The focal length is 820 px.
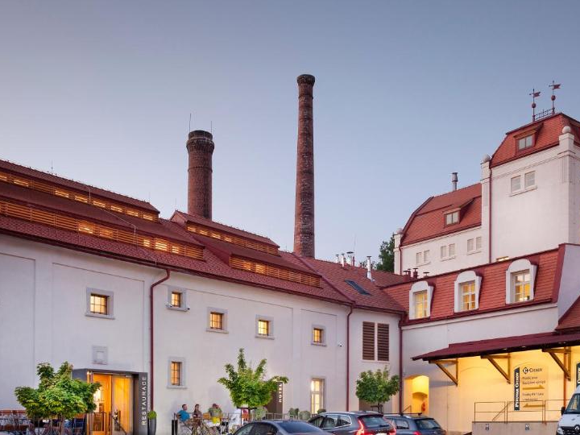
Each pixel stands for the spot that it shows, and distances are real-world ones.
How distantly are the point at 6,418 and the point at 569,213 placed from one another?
36343 millimetres

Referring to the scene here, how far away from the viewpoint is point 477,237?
198 feet

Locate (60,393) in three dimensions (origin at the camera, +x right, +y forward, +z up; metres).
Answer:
(-5.88, 20.85, -4.50)

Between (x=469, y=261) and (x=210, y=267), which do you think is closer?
(x=210, y=267)

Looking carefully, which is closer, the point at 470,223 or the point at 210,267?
the point at 210,267

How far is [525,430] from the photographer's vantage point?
33483 mm

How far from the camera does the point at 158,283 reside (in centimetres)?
3176

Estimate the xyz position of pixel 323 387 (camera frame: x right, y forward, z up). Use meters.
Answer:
(1.61, 39.43, -8.17)

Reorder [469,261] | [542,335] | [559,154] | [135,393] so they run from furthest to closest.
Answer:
[469,261]
[559,154]
[542,335]
[135,393]

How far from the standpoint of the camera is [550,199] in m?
51.1

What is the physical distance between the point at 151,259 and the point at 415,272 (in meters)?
34.9

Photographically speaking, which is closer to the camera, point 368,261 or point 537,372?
point 537,372

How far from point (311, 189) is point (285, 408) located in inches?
857

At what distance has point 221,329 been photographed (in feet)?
113

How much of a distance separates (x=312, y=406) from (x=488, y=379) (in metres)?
8.35

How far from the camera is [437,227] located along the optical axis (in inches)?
2547

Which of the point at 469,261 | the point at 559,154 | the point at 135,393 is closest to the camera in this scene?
the point at 135,393

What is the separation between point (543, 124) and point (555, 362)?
875 inches

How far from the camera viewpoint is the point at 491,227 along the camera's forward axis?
55.1 m

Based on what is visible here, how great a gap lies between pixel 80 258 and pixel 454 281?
804 inches

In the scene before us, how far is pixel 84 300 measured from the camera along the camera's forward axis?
95.2ft

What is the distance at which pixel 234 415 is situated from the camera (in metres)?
31.3

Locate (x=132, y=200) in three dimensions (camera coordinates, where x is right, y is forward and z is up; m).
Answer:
(-7.11, 36.97, 0.78)
